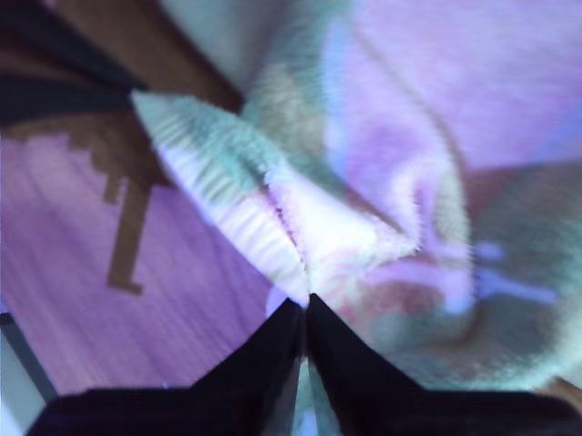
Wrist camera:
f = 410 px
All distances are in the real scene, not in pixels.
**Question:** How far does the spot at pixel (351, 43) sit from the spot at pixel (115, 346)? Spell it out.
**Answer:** seventeen centimetres

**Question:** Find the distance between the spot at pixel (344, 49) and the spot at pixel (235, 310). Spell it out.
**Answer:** eleven centimetres

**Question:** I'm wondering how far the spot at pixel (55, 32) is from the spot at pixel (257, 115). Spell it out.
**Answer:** seven centimetres

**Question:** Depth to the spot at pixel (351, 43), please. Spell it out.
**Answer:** fourteen centimetres

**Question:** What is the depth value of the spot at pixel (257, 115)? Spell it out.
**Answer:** fifteen centimetres

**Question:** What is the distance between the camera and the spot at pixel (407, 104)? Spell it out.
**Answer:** fourteen centimetres

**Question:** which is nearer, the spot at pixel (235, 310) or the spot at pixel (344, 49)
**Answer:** the spot at pixel (344, 49)

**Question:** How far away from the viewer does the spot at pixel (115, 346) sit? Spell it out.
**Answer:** nineteen centimetres

